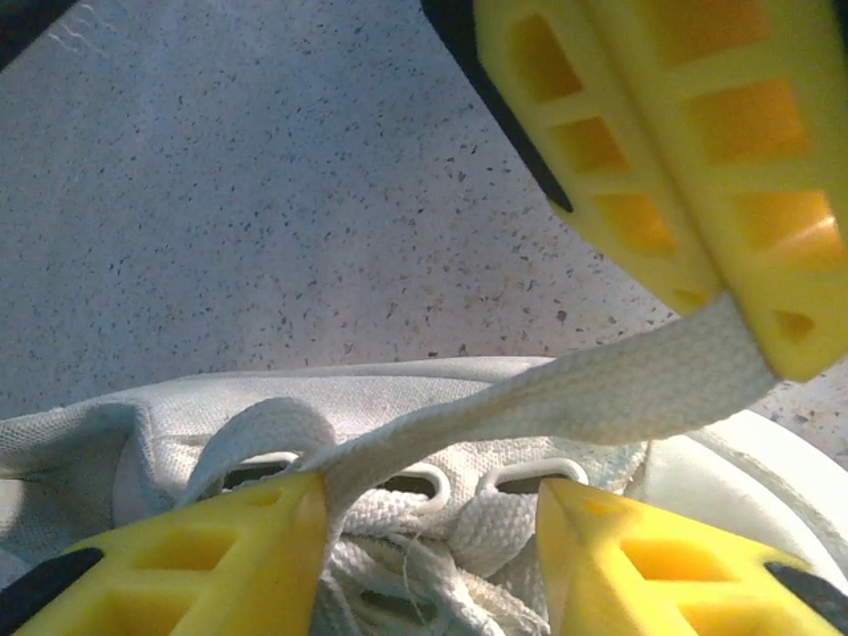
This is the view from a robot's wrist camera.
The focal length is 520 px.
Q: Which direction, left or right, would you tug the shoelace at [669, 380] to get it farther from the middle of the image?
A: Right.
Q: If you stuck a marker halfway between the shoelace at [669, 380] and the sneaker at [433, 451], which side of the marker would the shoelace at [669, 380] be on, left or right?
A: Right.
